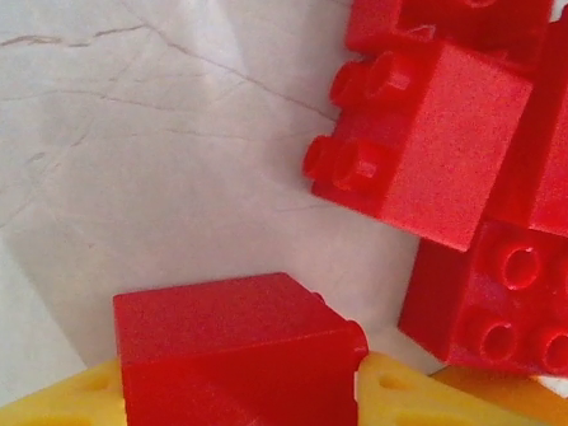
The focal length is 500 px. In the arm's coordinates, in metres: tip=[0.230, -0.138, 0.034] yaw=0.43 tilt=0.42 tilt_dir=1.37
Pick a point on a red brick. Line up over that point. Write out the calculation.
Red brick: pixel (221, 357)
Where the gripper would land: (243, 388)
Offset right in the picture ~ -0.006 m
Offset up in the picture ~ 0.013 m
Picture right, in the arm's axes = (cos(yaw), sin(yaw)) = (cos(0.43), sin(0.43)) = (0.909, 0.417)
Picture up, in the arm's axes = (-sin(yaw), cos(yaw)) = (-0.417, 0.909)
Move = offset right * picture right + offset up * picture up = -0.006 * (0.909, 0.417) + 0.013 * (-0.417, 0.909) = (-0.011, 0.009) m
Goal = tip + move = (0.230, -0.138) + (-0.011, 0.009) = (0.219, -0.129) m
Distance to move = sqrt((-0.011)**2 + 0.009**2) = 0.014 m
Lined up before moving (within 0.02 m)? 0.014 < 0.02, so yes
